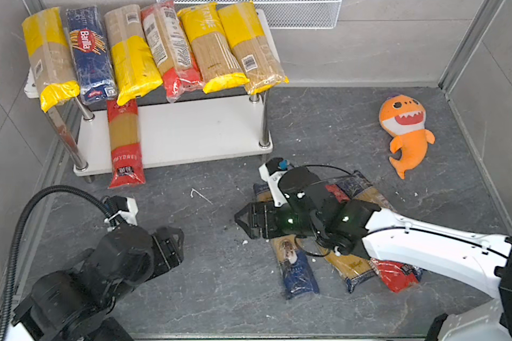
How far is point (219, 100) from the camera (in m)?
1.103
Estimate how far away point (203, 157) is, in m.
0.985
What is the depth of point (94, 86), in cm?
70.0
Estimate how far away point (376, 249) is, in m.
0.567
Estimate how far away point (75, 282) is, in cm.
50.5
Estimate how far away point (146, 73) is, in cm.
72.2
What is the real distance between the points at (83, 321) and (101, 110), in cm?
67.0
